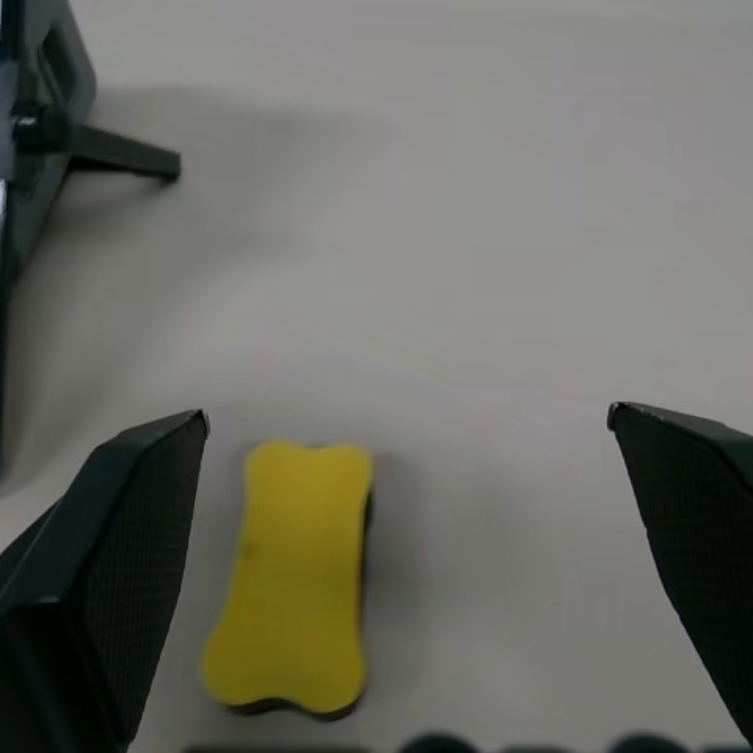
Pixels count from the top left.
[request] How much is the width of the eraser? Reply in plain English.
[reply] 1.2 inches wide.
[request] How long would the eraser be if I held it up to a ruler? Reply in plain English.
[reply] Estimated 2.5 inches.
